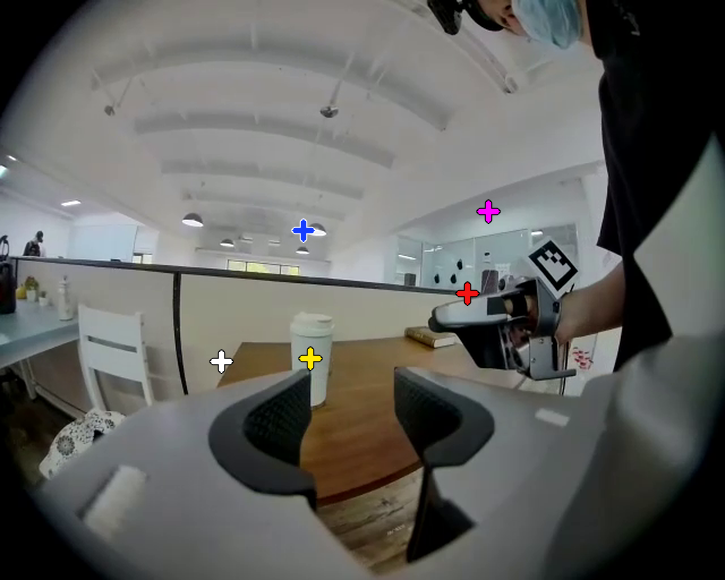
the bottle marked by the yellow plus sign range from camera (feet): 1.0
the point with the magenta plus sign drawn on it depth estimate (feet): 7.5
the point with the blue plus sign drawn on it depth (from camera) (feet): 18.8
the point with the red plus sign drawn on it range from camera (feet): 4.1
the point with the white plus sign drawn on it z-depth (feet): 1.8
